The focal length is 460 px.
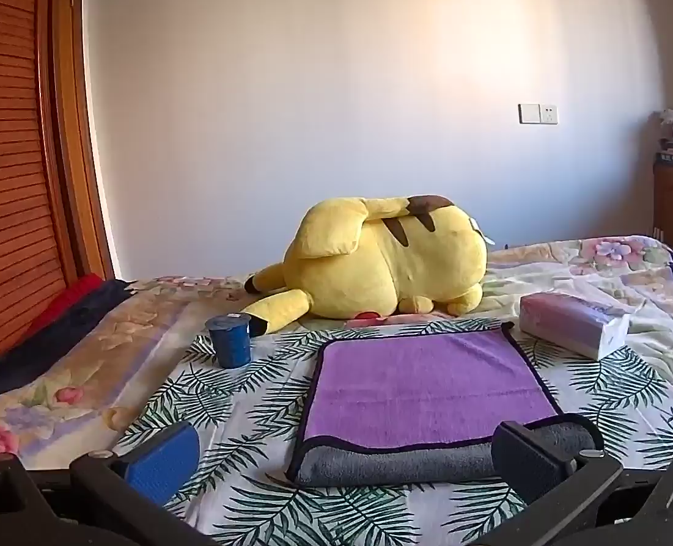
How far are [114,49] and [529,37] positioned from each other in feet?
5.896

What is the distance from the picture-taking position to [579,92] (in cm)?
163.7

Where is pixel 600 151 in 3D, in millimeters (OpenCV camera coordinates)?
(1134, -559, 1691)

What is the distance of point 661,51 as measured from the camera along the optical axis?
1517 millimetres

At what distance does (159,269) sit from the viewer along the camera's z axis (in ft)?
6.535

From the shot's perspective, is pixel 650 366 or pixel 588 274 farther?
pixel 588 274

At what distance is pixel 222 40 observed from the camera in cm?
169.8

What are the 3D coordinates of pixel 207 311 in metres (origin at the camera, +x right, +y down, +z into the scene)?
(-0.269, 0.076, 0.923)

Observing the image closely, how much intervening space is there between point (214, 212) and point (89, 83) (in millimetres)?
907

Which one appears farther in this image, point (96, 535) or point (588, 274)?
point (588, 274)

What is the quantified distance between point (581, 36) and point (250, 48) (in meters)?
1.399

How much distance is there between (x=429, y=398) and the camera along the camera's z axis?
1.661 feet

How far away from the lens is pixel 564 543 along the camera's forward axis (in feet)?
0.183

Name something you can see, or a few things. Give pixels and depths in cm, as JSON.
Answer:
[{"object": "purple towel", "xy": [423, 386], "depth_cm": 53.7}, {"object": "yellow plush toy", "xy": [387, 263], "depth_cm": 83.4}, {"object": "blue cup", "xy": [230, 339], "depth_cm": 63.2}, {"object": "tissue pack", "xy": [574, 321], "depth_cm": 57.3}, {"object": "palm-leaf cloth", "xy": [235, 404], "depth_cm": 54.0}]

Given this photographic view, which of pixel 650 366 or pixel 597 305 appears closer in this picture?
pixel 650 366

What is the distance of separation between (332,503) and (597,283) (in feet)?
2.649

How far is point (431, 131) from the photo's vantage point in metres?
1.750

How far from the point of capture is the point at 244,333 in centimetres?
64.4
